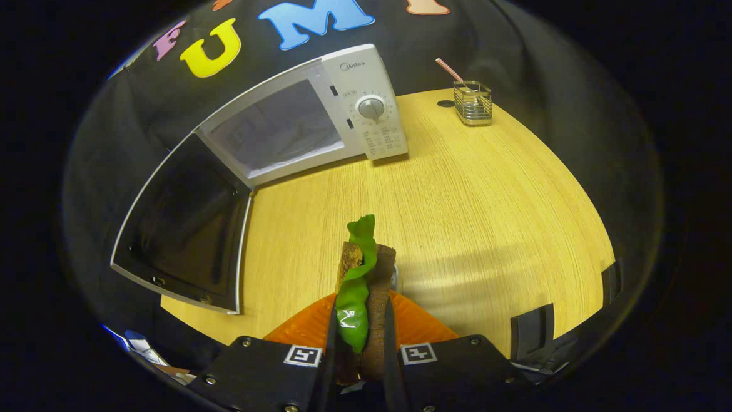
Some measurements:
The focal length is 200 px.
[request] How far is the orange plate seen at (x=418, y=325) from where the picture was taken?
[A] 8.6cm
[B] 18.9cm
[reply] A
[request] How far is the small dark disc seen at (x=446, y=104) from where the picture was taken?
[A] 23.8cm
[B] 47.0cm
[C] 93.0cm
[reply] B
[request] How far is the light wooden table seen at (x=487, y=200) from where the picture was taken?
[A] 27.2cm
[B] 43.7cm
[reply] A
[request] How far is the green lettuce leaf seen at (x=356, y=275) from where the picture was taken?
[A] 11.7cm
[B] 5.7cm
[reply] A
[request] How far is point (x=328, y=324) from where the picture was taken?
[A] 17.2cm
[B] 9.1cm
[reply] B
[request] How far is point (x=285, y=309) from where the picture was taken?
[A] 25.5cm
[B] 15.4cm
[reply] A
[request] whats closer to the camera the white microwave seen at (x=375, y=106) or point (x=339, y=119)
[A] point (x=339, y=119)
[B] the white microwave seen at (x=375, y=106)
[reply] B
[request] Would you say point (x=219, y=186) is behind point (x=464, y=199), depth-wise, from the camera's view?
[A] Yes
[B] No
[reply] A
